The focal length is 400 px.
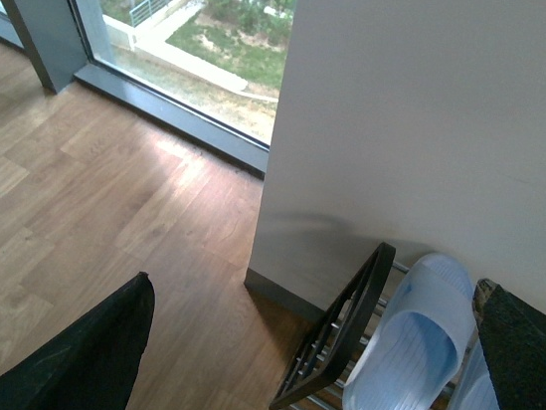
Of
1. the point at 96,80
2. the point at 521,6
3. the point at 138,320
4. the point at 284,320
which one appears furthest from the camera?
the point at 96,80

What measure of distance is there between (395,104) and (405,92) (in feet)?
0.061

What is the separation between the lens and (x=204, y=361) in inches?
34.57

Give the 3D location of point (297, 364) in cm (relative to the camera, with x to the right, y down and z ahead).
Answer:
(4.7, 29.9, 74.3)

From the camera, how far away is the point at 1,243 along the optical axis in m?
0.974

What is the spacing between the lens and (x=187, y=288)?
3.174 feet

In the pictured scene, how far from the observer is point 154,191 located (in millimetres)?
1109

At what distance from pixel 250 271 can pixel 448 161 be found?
1.858ft

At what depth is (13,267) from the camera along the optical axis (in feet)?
3.102

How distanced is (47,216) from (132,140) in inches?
12.66

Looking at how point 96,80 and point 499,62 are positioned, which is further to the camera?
point 96,80

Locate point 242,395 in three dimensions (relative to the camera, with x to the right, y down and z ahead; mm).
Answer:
(-66, 409, 849)

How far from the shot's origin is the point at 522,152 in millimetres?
359

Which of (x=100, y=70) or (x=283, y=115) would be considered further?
(x=100, y=70)

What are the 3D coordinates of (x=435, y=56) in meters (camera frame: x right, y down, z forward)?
(0.138, -0.126, 0.334)

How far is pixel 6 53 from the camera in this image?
1317 millimetres

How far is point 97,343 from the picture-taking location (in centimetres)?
7.4

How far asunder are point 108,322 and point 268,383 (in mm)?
873

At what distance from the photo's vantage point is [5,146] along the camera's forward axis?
1128 millimetres

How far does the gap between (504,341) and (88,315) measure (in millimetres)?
89

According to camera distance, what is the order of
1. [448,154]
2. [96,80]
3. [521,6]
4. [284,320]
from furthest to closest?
[96,80], [284,320], [448,154], [521,6]

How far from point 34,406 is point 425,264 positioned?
0.491 m
